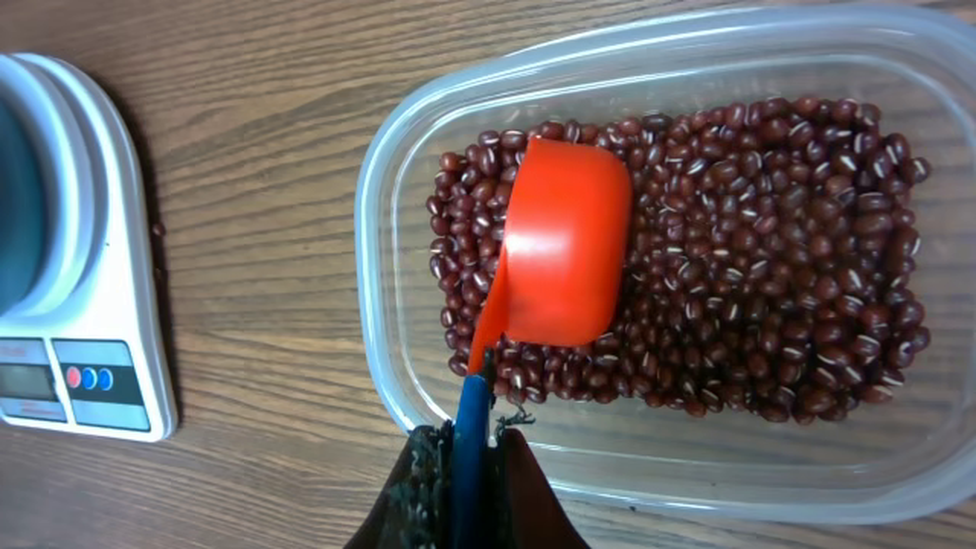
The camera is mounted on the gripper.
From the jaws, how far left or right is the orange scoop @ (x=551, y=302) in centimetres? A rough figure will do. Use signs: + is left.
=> -2
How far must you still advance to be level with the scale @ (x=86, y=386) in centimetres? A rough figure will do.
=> 16
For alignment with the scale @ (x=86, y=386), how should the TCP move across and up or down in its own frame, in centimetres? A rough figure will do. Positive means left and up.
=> [23, -11]
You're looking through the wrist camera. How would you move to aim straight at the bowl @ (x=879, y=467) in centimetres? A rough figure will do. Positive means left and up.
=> [-14, -6]
